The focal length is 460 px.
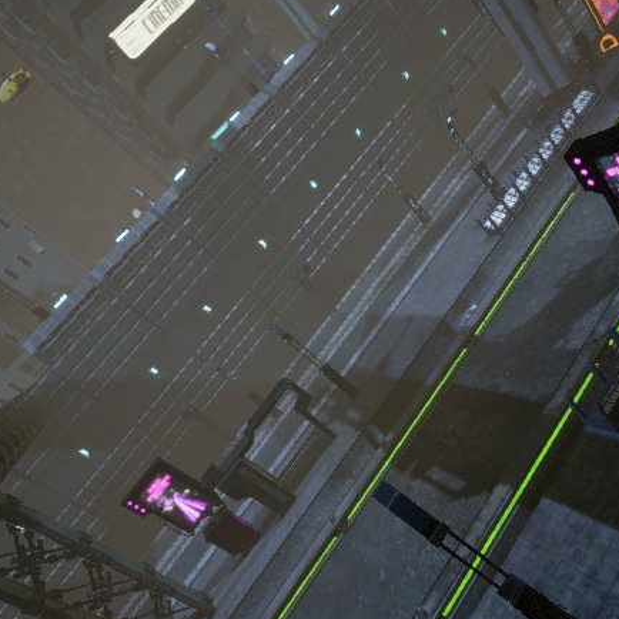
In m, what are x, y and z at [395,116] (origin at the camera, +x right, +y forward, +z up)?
(7.08, 37.71, 15.22)

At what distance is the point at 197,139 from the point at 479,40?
2640cm

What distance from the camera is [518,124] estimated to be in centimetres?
3270

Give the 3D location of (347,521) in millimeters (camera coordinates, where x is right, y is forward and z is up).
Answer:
(1604, 18201, -8887)

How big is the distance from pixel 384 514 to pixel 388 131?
30213mm

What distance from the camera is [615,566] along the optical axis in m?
8.77

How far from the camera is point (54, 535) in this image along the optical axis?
57.3 ft

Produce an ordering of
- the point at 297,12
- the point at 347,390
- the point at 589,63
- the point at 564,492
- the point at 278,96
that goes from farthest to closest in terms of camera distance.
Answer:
1. the point at 297,12
2. the point at 278,96
3. the point at 589,63
4. the point at 347,390
5. the point at 564,492

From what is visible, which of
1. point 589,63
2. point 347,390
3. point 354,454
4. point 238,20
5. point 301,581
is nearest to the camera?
point 301,581

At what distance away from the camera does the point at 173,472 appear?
19.7 m

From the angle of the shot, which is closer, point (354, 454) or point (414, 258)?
point (354, 454)

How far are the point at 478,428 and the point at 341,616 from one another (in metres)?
8.39

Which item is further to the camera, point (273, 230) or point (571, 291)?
point (273, 230)

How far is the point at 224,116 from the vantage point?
1821 inches

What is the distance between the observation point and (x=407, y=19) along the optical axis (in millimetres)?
38070

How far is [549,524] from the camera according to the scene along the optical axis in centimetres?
1056

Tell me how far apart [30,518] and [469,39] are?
148ft

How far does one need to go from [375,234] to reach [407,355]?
56.8ft

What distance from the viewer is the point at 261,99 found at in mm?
34873

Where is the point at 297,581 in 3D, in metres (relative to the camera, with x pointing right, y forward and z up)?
(-0.46, 17.25, -10.82)

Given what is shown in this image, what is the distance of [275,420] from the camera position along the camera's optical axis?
96.2 feet

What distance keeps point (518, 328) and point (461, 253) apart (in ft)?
25.6

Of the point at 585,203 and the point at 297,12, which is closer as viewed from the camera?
the point at 585,203
